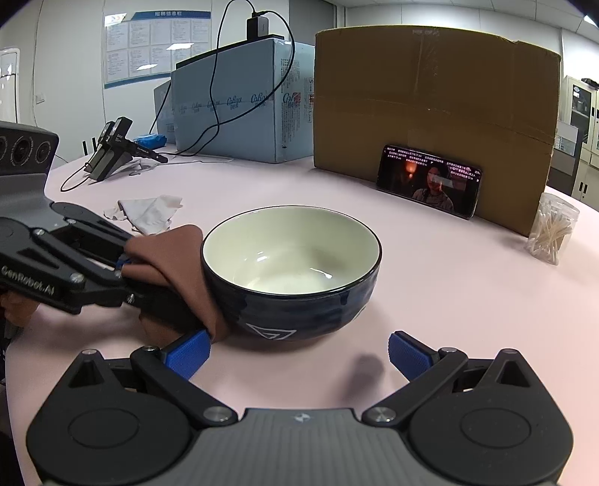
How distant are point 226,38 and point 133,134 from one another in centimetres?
157.1

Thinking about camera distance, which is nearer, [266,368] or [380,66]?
[266,368]

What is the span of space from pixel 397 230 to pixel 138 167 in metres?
0.731

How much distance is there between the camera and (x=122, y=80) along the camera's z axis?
6.088 feet

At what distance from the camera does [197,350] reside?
11.2cm

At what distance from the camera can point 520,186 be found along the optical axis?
0.986 feet

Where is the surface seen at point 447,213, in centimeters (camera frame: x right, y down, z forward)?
(21.9, -7.7, 37.2)

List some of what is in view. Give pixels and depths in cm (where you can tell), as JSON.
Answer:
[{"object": "bowl", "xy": [322, 276]}, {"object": "table", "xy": [449, 299], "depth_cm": 21.6}]

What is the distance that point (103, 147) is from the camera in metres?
0.649

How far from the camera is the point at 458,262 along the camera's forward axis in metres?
0.264

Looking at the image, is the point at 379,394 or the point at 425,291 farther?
the point at 425,291

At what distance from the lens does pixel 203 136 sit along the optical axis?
2.314ft

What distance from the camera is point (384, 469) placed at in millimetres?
39

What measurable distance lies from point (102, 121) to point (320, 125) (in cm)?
263.7

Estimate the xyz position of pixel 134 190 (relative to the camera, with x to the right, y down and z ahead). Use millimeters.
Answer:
(-340, -153, 486)

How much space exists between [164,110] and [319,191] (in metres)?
0.937

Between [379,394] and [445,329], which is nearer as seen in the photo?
[379,394]

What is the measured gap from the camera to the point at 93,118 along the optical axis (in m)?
1.815
